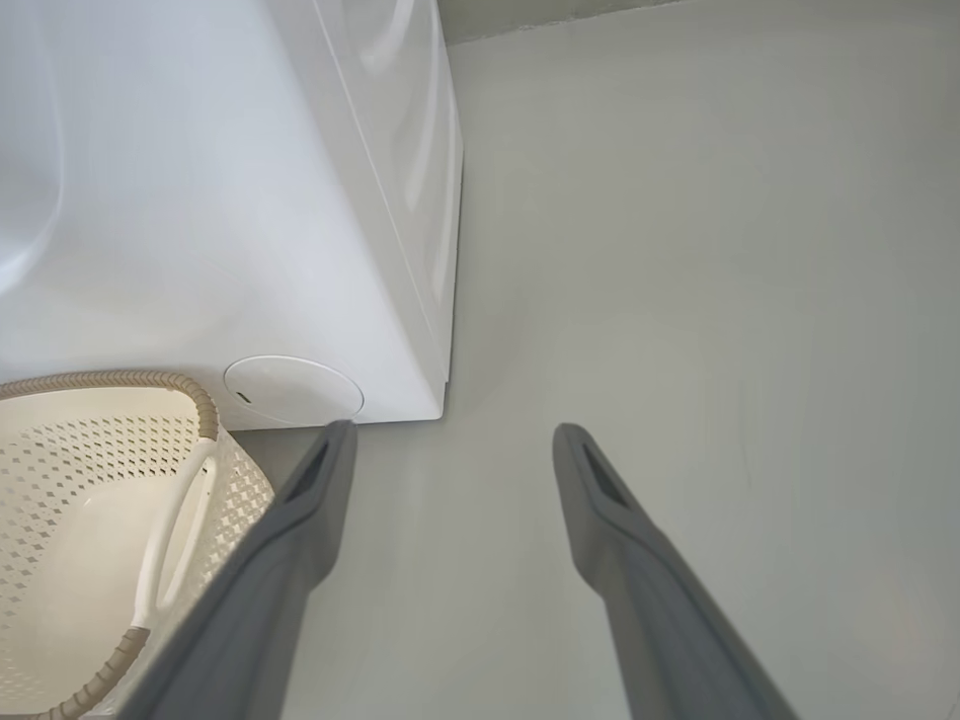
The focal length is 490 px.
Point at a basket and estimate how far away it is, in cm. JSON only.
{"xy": [194, 397], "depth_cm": 31.9}
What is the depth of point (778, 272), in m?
0.427
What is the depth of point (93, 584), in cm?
41.9
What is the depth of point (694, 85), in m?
0.602
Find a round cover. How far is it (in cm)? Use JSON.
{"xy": [295, 390], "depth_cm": 37.3}
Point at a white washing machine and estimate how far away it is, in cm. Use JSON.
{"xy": [194, 194], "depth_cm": 22.8}
